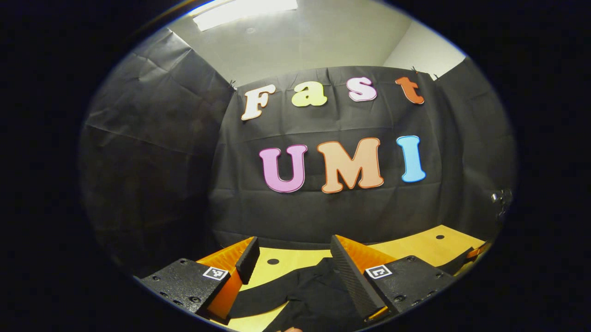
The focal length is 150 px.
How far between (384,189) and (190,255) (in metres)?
1.13

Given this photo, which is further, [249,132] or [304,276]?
[249,132]

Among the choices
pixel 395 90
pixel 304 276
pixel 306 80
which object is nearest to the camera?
pixel 304 276

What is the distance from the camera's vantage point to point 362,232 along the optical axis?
2.125 ft

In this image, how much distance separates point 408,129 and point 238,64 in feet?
7.21

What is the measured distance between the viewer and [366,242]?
63.1 centimetres

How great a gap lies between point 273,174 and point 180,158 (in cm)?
52.9

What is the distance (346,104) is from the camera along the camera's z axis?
2.416ft

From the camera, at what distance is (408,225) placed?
0.56 m

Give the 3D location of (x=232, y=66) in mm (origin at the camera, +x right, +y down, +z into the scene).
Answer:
(-910, -1687, 1492)

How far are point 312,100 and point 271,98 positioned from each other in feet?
1.04

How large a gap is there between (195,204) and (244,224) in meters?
0.33

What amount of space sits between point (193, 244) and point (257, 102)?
1165mm

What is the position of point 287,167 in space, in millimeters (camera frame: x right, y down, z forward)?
(-43, 0, 804)

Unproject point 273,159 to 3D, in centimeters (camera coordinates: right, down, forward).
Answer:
(-12.7, -5.2, 83.2)

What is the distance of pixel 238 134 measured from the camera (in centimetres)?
96.4

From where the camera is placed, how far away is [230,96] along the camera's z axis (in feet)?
3.33

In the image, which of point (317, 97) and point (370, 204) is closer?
point (370, 204)

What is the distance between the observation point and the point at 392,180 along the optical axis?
2.065 feet

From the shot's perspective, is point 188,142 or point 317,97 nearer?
point 188,142

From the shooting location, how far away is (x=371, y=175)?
66.3cm

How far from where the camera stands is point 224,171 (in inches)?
35.85

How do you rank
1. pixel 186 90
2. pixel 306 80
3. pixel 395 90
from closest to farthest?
1. pixel 186 90
2. pixel 395 90
3. pixel 306 80
